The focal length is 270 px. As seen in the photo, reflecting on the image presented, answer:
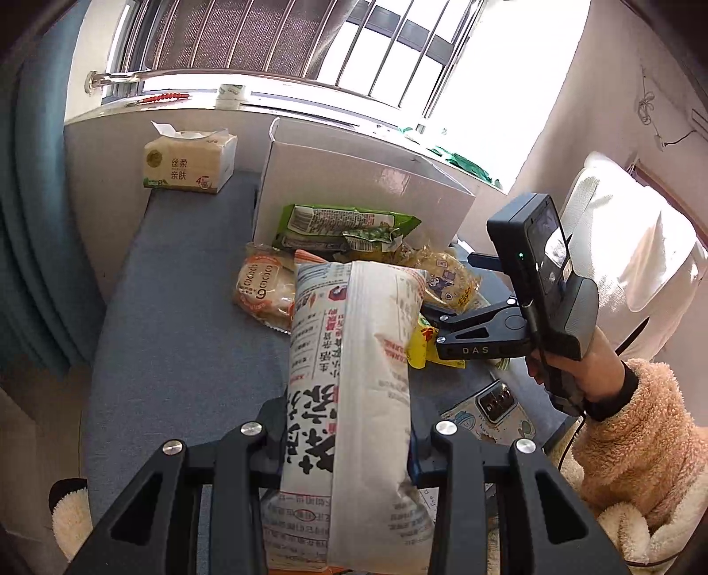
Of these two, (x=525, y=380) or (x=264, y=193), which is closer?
(x=264, y=193)

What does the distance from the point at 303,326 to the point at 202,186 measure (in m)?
0.35

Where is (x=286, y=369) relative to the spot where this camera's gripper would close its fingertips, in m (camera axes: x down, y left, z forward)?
(0.011, 0.046, 0.062)

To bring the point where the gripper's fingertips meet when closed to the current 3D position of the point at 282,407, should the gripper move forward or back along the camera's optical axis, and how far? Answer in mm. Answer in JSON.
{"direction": "back", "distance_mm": 35}

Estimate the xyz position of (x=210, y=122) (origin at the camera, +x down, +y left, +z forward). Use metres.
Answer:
(-0.326, 0.245, 0.354)

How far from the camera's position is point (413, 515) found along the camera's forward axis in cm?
6.7

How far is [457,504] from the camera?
0.160ft

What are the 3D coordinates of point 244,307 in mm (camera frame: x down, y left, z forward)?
(0, 85, 211)

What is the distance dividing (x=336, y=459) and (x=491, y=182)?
0.93 meters

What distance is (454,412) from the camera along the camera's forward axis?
20.0 centimetres

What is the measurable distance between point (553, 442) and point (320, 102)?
115.6 cm

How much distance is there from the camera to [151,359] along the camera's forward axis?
155mm

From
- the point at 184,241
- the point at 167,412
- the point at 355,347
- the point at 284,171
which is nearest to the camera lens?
the point at 355,347

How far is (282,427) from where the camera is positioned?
0.279ft

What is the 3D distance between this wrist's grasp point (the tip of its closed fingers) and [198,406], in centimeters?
10.2

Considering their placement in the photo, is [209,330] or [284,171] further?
[284,171]

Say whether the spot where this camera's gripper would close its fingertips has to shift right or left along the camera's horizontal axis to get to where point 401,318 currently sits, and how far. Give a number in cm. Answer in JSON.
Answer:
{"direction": "right", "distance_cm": 2.2}

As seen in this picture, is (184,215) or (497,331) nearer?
(497,331)

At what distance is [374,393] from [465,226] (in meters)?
0.80

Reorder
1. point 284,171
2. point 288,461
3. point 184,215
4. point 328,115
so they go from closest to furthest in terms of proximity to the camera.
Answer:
point 288,461 → point 284,171 → point 184,215 → point 328,115

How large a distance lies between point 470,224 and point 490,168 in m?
0.24

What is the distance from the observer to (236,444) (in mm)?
72

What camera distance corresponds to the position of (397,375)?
0.313ft

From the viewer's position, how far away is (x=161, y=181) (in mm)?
304

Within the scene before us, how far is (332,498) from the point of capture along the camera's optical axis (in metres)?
0.07

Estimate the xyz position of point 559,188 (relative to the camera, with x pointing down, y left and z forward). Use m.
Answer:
(-0.455, -0.810, 0.740)

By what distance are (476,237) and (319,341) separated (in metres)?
0.86
